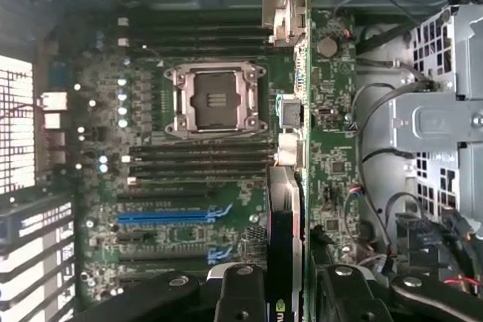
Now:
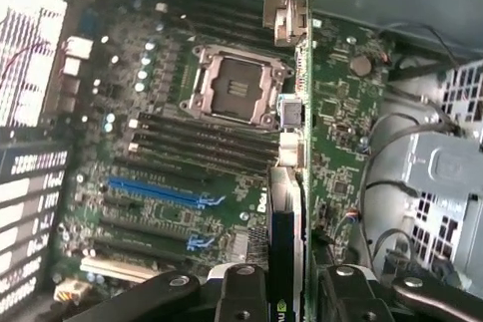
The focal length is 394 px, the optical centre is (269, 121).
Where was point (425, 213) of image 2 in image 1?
[424, 170]
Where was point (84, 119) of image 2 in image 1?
[78, 167]
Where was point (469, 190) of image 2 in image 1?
[457, 139]
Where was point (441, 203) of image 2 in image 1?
[436, 158]
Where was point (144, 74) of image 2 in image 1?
[123, 109]
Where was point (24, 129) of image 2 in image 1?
[23, 191]
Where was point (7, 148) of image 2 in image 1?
[11, 214]
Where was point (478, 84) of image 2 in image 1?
[440, 36]
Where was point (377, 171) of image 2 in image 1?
[369, 143]
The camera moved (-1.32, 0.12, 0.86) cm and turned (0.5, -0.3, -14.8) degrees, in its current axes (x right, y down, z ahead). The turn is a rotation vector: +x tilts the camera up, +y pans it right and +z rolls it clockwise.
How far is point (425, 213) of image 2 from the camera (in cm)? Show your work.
Match in image 1: (424, 170)
Lens distortion: small
With the camera's turn undone = (424, 170) rotated by (-0.5, 0.3, 14.8) degrees = (408, 212)
Shift in x = 408 - 425 = -17 px
Pixels from centre = 408 - 269 = 139 px
Depth = (focal length × move right - pixels from centre × move ahead) / shift = (394 × (-1.32) - 139 × 0.86) / (-17) = (-520.08 - 119.54) / (-17) = -639.62 / (-17) = 37.6 cm
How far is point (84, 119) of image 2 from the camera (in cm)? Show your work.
Match in image 1: (78, 167)
Lens distortion: small
With the camera's turn undone = (78, 167) rotated by (-0.5, 0.3, 14.8) degrees = (75, 120)
Shift in x = 75 - 84 = -9 px, too small to triangulate
Estimated depth ≈ 37.4 cm
